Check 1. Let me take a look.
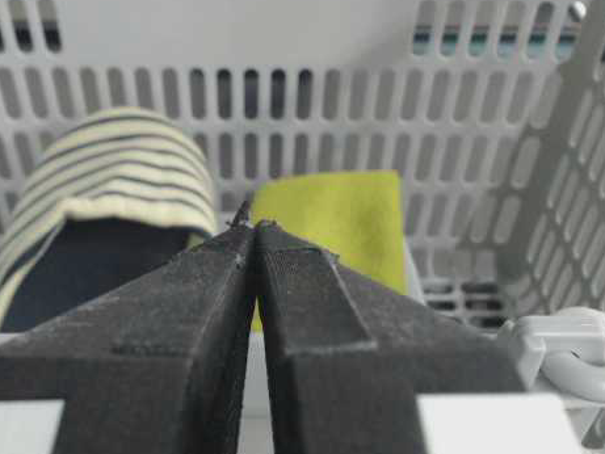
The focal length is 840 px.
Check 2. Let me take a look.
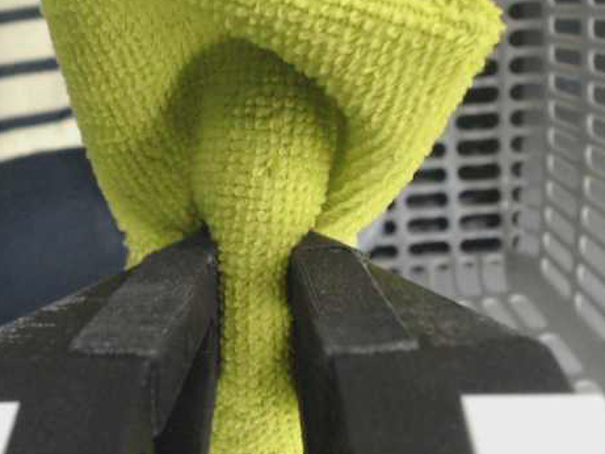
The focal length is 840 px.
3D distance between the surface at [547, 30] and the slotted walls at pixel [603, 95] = 4.4 cm.
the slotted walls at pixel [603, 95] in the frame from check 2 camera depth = 38.9 cm.
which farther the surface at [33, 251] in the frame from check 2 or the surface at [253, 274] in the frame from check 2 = The surface at [33, 251] in the frame from check 2.
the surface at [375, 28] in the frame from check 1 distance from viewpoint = 43.1 cm.
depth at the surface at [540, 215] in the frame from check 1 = 51.6 cm.
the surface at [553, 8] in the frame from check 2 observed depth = 40.1 cm.
